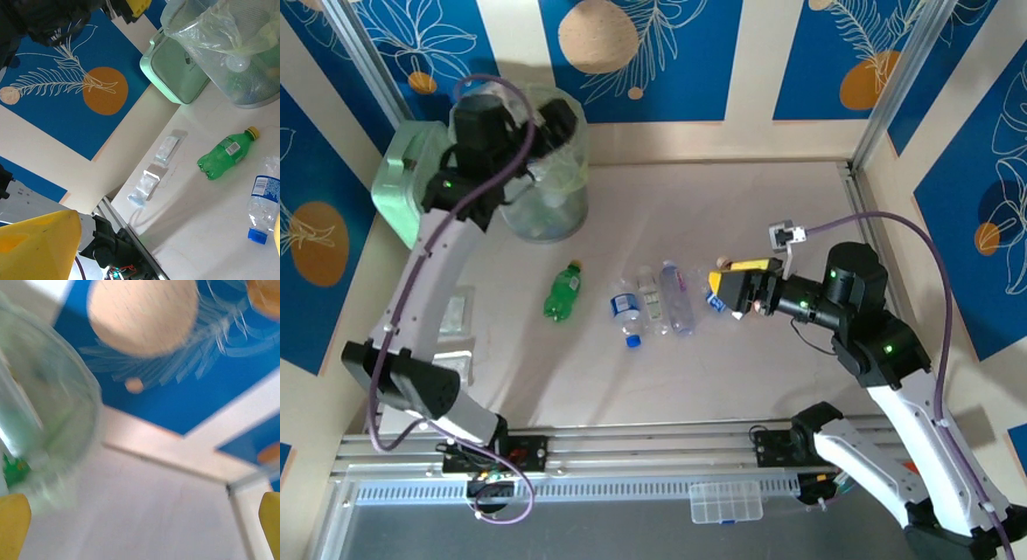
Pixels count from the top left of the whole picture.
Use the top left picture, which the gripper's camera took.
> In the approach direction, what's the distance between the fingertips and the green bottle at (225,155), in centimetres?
37.1 centimetres
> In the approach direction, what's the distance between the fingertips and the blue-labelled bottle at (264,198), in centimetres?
23.8 centimetres
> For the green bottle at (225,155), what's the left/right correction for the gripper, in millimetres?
Right: 108 millimetres
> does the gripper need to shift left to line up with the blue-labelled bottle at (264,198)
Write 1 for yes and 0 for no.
0
